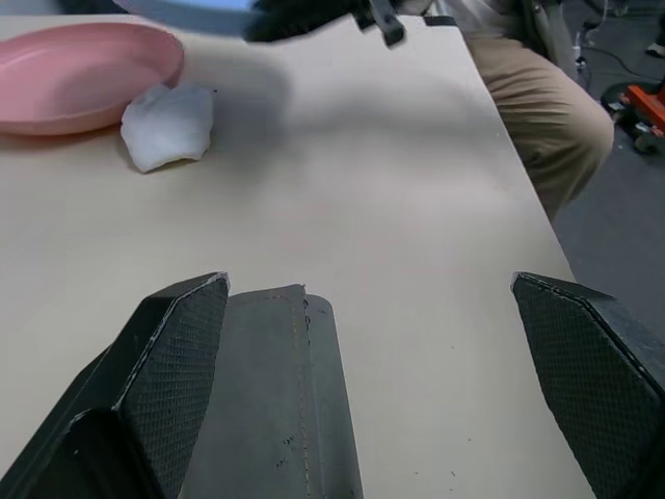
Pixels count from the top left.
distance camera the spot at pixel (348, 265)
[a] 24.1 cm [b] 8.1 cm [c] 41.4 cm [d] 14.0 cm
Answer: [a] 24.1 cm
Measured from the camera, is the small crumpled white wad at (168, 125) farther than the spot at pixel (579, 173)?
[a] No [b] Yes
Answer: [a] No
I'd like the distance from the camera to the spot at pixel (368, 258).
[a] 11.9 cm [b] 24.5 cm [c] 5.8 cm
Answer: [b] 24.5 cm
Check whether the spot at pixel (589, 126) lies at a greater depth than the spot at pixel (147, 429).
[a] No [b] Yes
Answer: [b] Yes
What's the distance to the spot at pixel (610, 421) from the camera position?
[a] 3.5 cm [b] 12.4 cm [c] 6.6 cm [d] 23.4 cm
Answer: [c] 6.6 cm
